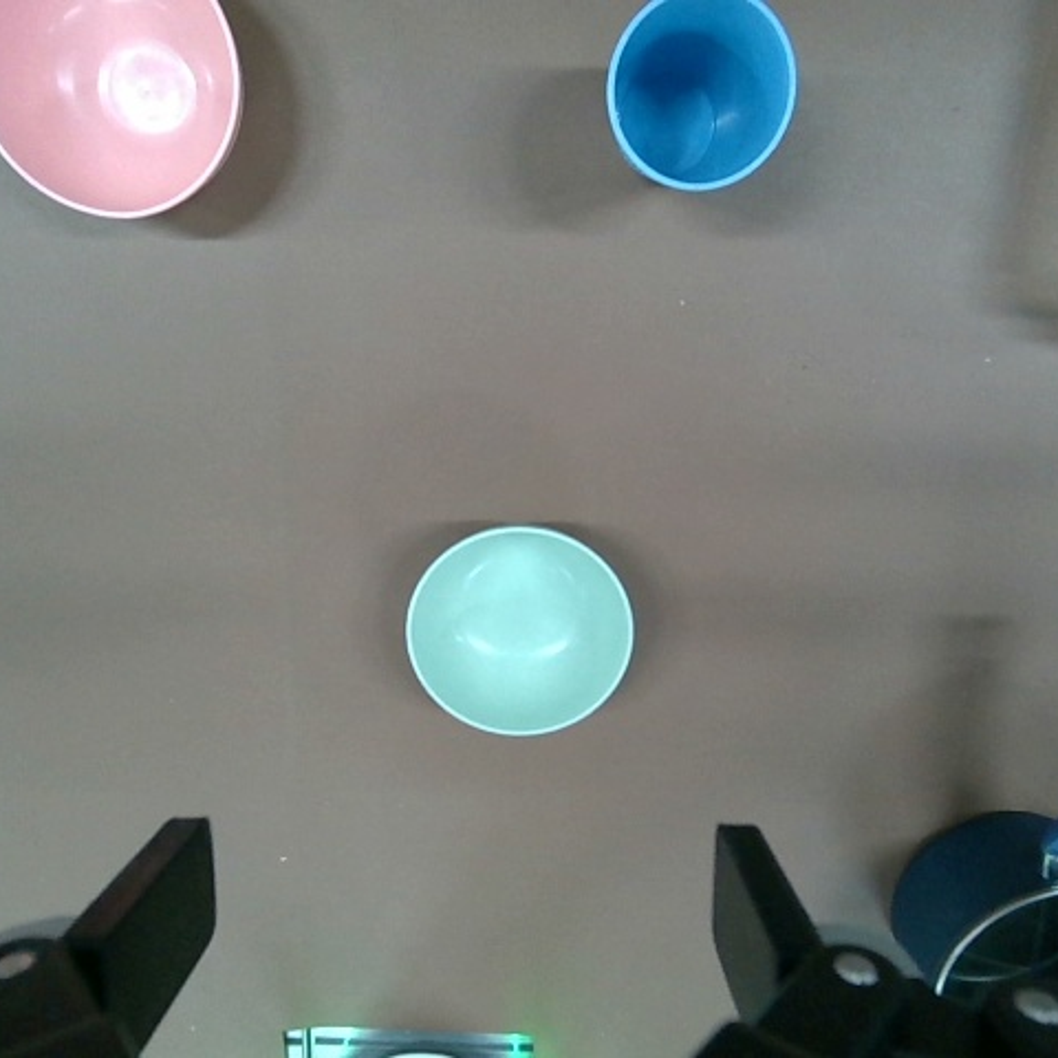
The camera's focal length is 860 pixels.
Q: Laying a cloth over one half of the frame, right or left, which half leaves the blue cup at <702, 87> covered?
A: Right
Q: Which side edge of the frame is the pink bowl at <109, 100> farthest from: right or left?
A: Right
Q: Hit the pink bowl at <109, 100> from its right side, as seen in the image: would it move toward the picture's middle?
A: No
Q: Which side of the photo is the blue cup at <702, 87> on, left or right?
A: Right
